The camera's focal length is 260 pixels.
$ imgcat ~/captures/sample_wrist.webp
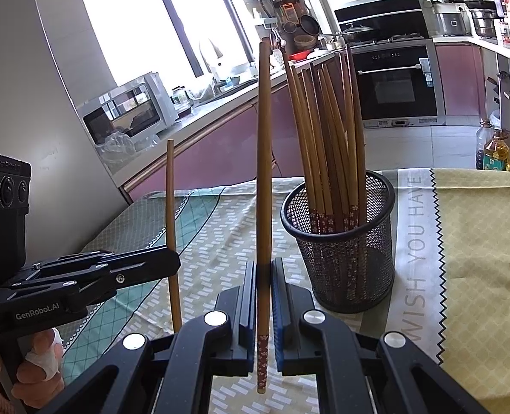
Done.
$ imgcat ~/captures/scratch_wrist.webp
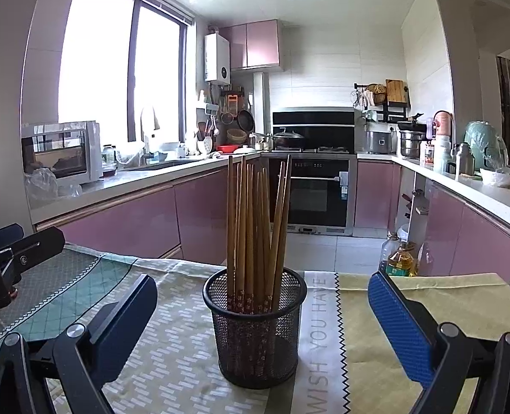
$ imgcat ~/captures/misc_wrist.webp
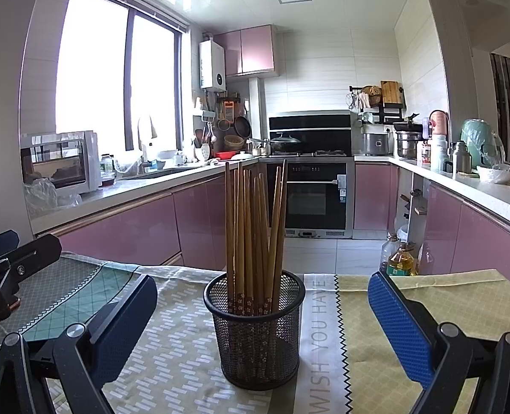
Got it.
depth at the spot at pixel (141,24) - 1672 mm.
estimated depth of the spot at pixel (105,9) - 1244 mm.
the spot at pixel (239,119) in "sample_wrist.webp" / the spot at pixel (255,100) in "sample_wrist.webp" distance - 163 mm.
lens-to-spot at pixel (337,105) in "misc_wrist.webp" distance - 2625 mm.
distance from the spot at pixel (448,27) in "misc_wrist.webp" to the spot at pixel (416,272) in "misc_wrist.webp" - 1712 mm.
